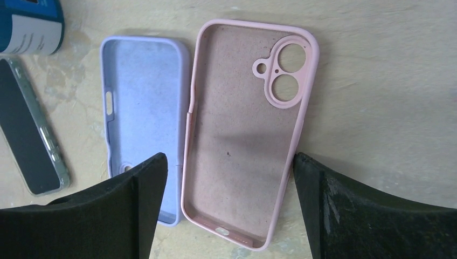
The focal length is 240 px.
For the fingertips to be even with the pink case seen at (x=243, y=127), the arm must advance 23 millimeters.
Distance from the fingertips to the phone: 241 millimeters.
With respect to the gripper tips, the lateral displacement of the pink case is 9 millimeters right.
